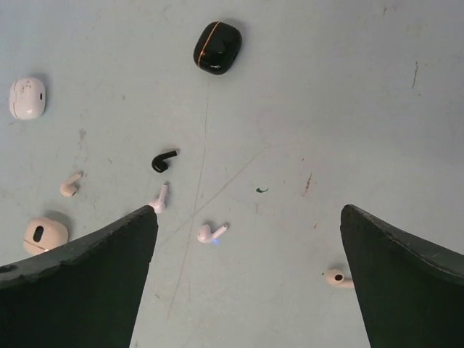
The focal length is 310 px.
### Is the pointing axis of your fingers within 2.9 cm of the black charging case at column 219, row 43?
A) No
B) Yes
A

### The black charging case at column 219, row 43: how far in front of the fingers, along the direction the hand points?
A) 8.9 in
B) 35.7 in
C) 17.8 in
A

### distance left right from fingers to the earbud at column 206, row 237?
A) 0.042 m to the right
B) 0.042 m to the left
B

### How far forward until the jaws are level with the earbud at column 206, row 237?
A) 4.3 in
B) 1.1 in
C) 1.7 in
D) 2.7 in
D

